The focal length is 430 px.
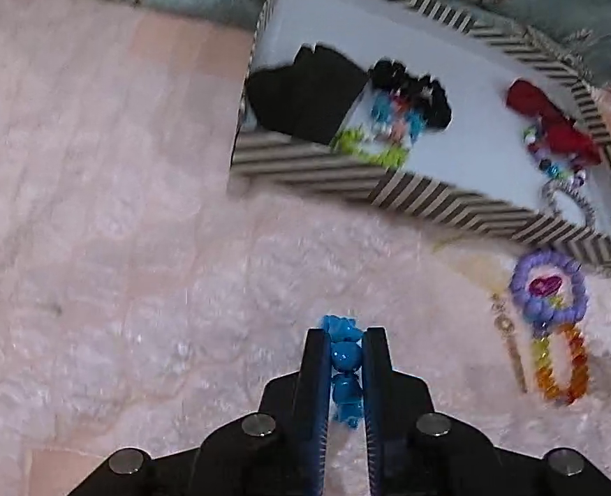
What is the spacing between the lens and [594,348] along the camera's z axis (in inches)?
9.20

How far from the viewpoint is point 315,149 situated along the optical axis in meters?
0.204

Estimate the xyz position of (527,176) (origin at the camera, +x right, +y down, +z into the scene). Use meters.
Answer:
(0.174, -0.056, 0.303)

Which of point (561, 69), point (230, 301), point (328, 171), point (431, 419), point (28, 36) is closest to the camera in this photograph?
point (431, 419)

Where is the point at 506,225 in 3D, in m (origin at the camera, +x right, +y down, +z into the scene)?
(0.124, -0.013, 0.244)

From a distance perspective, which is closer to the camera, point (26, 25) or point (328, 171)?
point (328, 171)

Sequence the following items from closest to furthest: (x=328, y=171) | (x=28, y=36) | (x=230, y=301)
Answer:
(x=230, y=301)
(x=328, y=171)
(x=28, y=36)

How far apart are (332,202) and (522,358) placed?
14.0 centimetres

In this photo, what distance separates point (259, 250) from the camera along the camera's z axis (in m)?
0.202

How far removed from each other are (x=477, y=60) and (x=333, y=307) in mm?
309

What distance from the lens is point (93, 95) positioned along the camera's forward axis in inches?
9.09

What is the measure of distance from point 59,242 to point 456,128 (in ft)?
0.908

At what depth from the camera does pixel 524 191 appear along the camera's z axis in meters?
0.293

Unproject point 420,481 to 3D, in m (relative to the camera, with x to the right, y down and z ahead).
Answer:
(0.020, 0.043, 0.069)

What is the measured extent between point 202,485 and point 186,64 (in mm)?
269

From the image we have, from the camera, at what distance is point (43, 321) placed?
0.493ft

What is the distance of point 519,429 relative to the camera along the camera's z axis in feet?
0.623

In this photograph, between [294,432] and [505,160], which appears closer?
[294,432]

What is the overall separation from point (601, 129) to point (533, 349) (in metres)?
0.263

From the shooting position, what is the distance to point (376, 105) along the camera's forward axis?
0.277m

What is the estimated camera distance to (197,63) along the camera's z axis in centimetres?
27.2

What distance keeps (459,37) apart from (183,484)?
0.415 m
